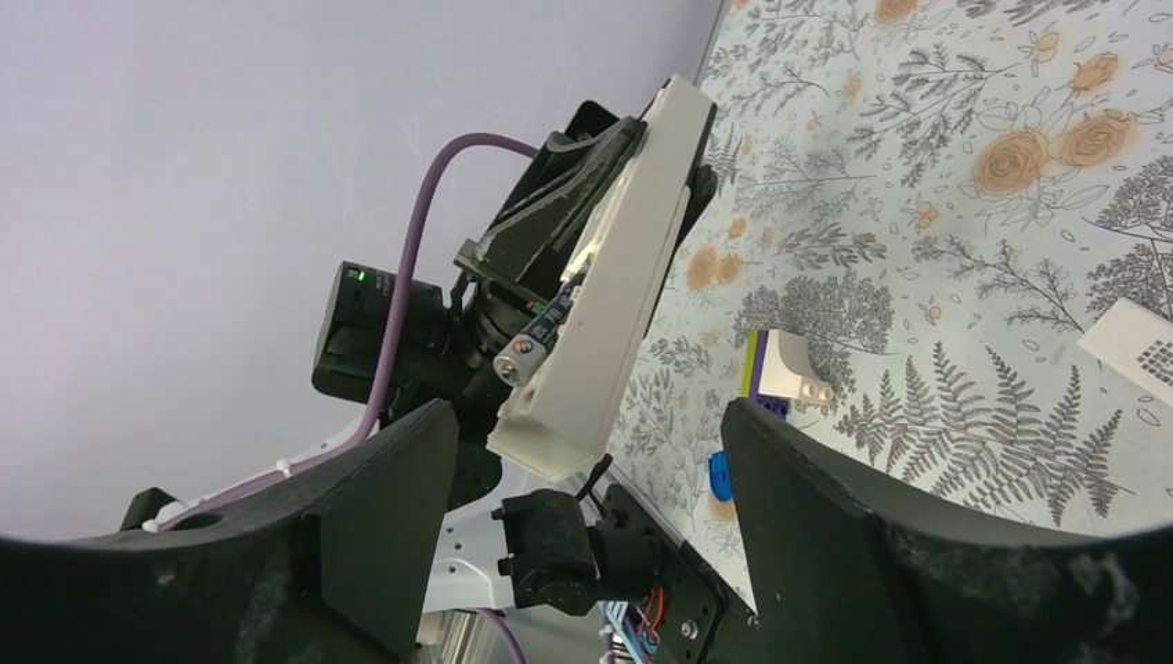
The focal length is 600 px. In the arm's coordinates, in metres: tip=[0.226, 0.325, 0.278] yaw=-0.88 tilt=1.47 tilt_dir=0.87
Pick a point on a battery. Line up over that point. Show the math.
Battery: pixel (527, 349)
Going straight down, the gripper lands at: (588, 412)
Offset right in the picture ≈ -0.001 m
Offset up in the picture ≈ 0.014 m
Picture right, in the arm's axes = (cos(yaw), sin(yaw)) = (cos(-0.88), sin(-0.88)) = (0.637, -0.771)
Picture up, in the arm's axes = (-sin(yaw), cos(yaw)) = (0.771, 0.637)
Move = offset right × picture right + offset up × picture up = -0.001 × (0.637, -0.771) + 0.014 × (0.771, 0.637) = (0.010, 0.010) m
Target = tip + move = (0.226, 0.325) + (0.010, 0.010) = (0.236, 0.335) m
Length of the move = √(0.010² + 0.010²) = 0.014 m
Lined up to begin with (within 0.02 m)? 0.014 < 0.02, so yes
